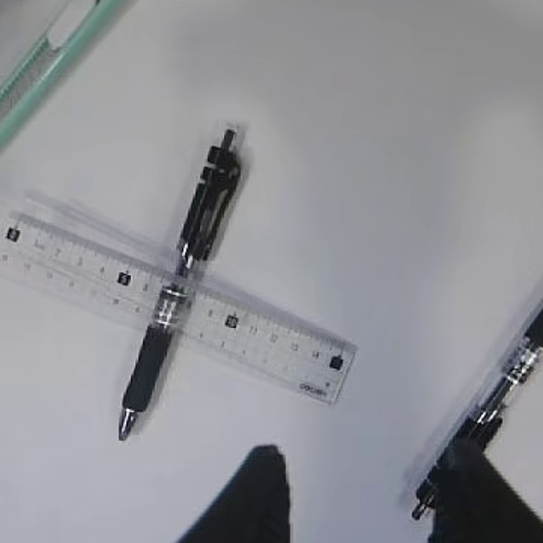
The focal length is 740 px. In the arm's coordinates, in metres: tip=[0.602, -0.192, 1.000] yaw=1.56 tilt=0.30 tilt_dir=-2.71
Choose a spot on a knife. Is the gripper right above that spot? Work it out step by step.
Knife: at (21, 75)
Spot straight below the gripper: (405, 292)
Error right in the image ≈ -0.176 m
Error up in the image ≈ 0.095 m
Image right, in the arm's axes = (cos(yaw), sin(yaw)) = (cos(1.56), sin(1.56)) = (0.011, 1.000)
Image up, in the arm's axes = (-sin(yaw), cos(yaw)) = (-1.000, 0.011)
Move = error right * image right + error up * image up = -0.176 * (0.011, 1.000) + 0.095 * (-1.000, 0.011) = (-0.097, -0.175) m
Goal = tip + move = (0.602, -0.192) + (-0.097, -0.175) = (0.505, -0.367) m
Distance to move = sqrt((-0.097)^2 + (-0.175)^2) = 0.200 m
Lined up (within 0.02 m)? 0.200 >= 0.02, so no
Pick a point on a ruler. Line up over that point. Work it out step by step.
Ruler: at (262, 346)
Spot straight below the gripper: (405, 292)
Error right in the image ≈ -0.065 m
Error up in the image ≈ -0.025 m
Image right, in the arm's axes = (cos(yaw), sin(yaw)) = (cos(1.56), sin(1.56)) = (0.011, 1.000)
Image up, in the arm's axes = (-sin(yaw), cos(yaw)) = (-1.000, 0.011)
Move = error right * image right + error up * image up = -0.065 * (0.011, 1.000) + (-0.025) * (-1.000, 0.011) = (0.024, -0.065) m
Goal = tip + move = (0.602, -0.192) + (0.024, -0.065) = (0.626, -0.257) m
Distance to move = sqrt(0.024^2 + (-0.065)^2) = 0.069 m
Lined up before moving (within 0.02 m)? 0.069 >= 0.02, so no
